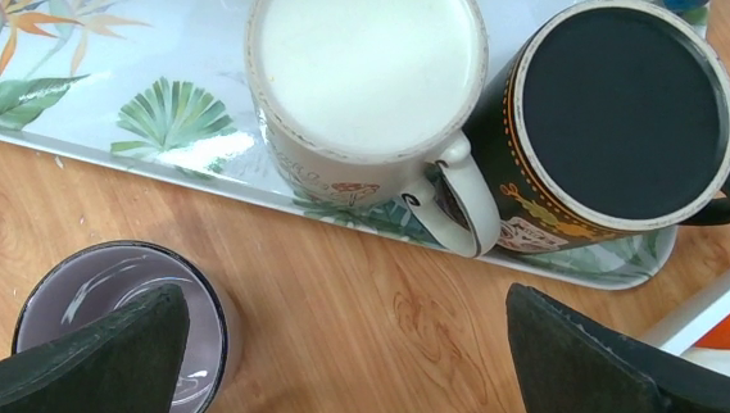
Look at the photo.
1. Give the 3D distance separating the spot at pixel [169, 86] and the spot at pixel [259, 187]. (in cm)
around 8.3 cm
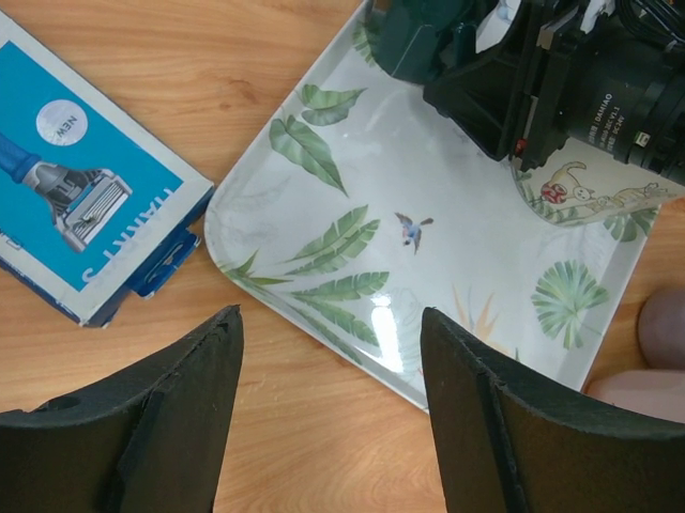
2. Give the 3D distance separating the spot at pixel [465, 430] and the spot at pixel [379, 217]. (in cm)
around 25.7 cm
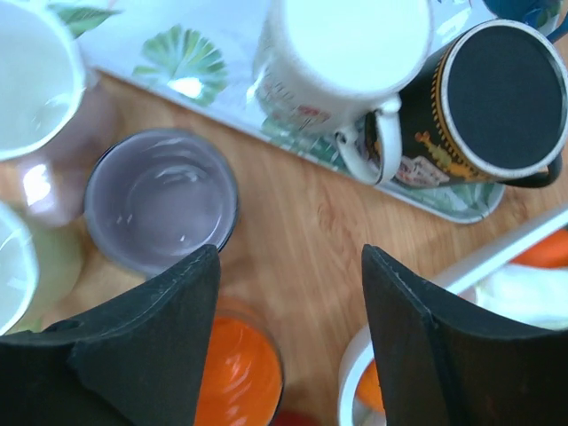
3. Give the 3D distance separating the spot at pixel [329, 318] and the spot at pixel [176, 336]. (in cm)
around 25.4 cm
